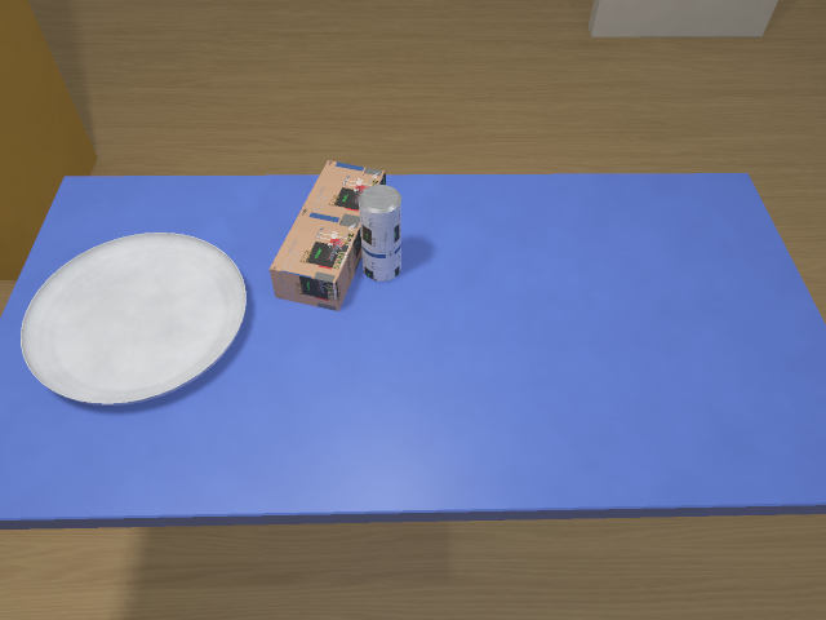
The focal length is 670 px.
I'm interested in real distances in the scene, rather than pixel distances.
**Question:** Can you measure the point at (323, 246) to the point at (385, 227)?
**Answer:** 9.6 centimetres

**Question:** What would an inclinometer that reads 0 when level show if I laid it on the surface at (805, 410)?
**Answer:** 0 deg

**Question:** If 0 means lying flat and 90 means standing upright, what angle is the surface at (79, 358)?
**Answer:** 0 deg

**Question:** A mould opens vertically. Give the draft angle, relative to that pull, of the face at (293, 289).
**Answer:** 0 deg

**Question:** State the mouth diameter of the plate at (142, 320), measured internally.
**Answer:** 27.1 centimetres

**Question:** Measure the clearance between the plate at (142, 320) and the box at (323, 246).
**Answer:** 3.5 centimetres

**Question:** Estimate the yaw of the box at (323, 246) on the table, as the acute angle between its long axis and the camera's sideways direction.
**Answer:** 75 deg

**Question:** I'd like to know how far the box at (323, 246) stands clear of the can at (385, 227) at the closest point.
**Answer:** 0.7 centimetres

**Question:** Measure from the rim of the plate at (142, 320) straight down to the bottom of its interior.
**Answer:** 2.3 centimetres

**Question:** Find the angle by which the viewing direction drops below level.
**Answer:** 51 deg

